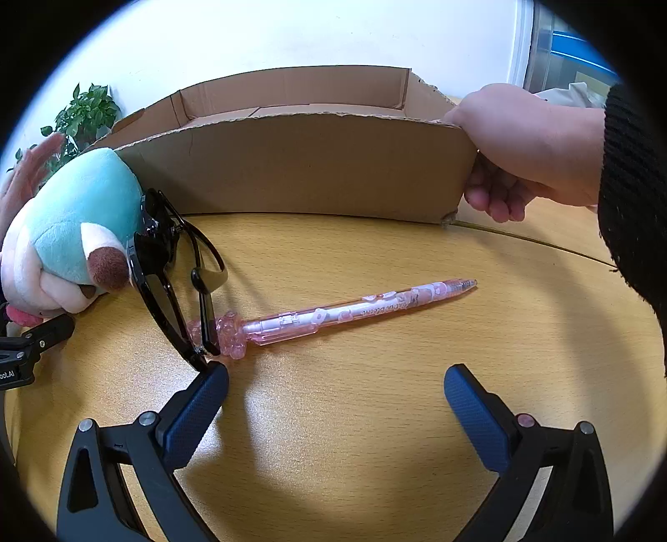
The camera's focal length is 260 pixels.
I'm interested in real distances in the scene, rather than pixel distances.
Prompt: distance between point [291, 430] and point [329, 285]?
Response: Around 8.4 centimeters

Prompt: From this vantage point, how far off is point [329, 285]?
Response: Around 15.1 centimeters

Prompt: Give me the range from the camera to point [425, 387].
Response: Around 11.9 centimeters

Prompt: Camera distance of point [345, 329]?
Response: Around 13.8 centimeters

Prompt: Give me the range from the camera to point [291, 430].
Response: Around 10.7 centimeters

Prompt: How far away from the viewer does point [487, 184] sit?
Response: Around 14.6 centimeters

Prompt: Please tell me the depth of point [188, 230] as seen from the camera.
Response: Around 17.3 centimeters

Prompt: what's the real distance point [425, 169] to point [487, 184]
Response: Around 5.0 centimeters

